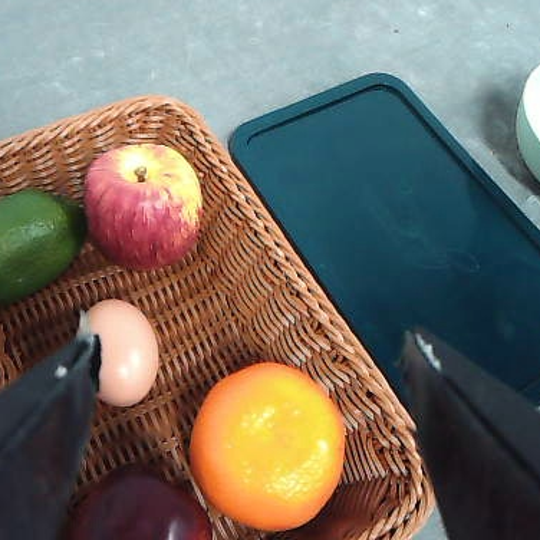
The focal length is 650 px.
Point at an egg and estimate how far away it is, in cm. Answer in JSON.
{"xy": [129, 354], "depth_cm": 34.8}
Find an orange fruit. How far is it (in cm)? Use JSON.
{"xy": [266, 450], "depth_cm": 30.8}
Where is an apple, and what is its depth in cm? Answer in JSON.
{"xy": [142, 191], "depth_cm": 36.8}
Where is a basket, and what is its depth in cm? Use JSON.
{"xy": [241, 303], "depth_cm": 40.4}
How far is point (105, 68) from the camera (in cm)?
53.0
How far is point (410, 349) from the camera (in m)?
0.121
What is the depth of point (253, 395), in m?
0.323
